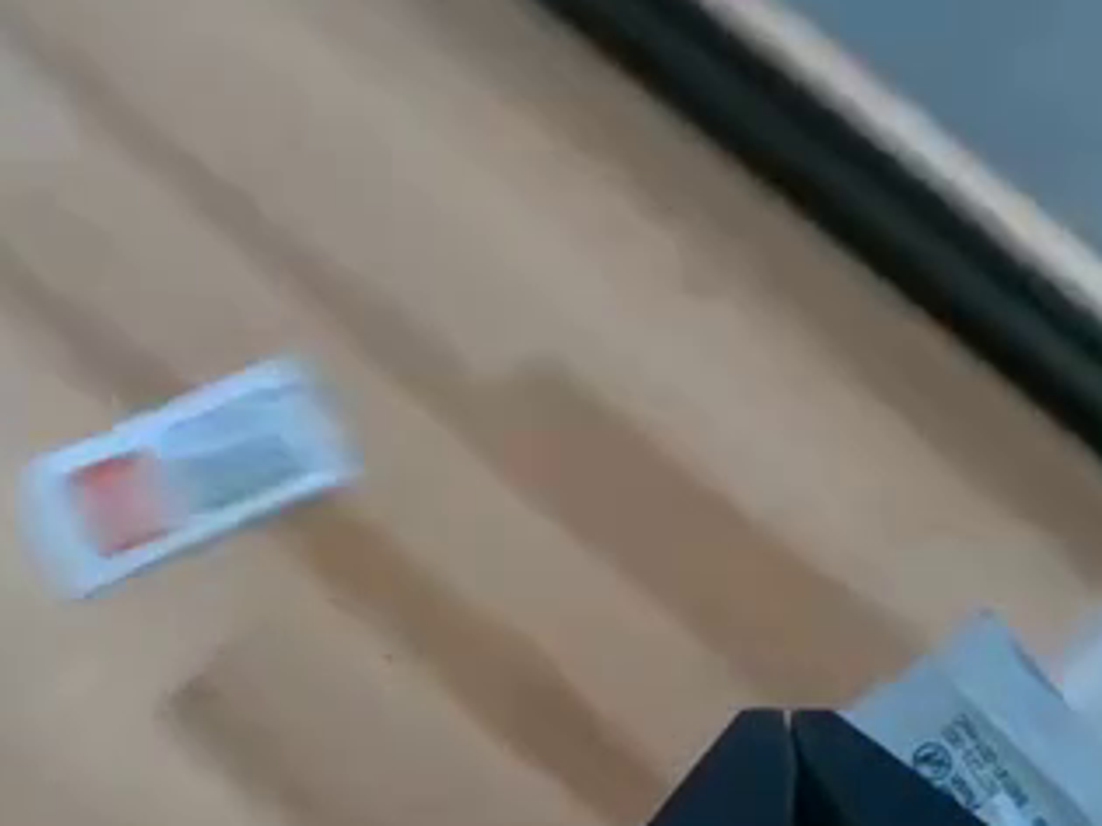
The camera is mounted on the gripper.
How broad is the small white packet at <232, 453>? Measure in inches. 1.2 in
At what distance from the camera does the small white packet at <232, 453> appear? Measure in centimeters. 25.3 cm
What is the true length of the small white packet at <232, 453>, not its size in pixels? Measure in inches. 2.7 in
